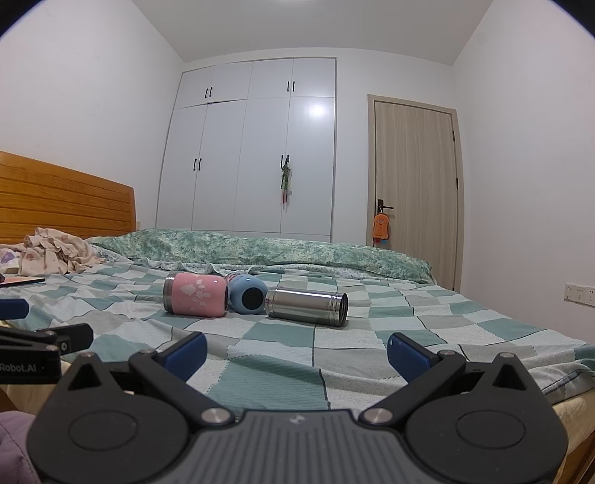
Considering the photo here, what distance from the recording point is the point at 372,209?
2.35 m

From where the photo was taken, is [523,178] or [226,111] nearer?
[523,178]

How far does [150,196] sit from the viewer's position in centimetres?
242.7

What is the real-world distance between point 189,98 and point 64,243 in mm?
2323

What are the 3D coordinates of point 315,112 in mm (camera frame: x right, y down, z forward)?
(157, -1476, 2340)

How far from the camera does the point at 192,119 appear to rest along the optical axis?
2.46 meters

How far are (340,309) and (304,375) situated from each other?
24.9cm

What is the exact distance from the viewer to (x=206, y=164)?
247.2 centimetres

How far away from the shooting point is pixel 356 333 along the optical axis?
44.3cm

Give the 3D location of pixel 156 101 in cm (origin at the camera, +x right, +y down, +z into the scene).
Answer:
(-144.3, -168.5, 215.3)

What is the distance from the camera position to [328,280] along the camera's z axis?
1.04 m

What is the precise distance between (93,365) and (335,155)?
2.54m

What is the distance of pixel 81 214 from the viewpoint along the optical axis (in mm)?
1451

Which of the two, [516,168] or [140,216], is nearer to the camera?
[516,168]

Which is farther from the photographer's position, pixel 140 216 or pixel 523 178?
pixel 140 216

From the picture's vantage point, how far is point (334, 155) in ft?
7.72

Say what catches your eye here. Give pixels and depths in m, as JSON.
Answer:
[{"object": "blue cup", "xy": [247, 294], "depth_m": 0.553}, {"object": "steel cup", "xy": [307, 306], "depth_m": 0.514}]

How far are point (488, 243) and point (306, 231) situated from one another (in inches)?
62.40
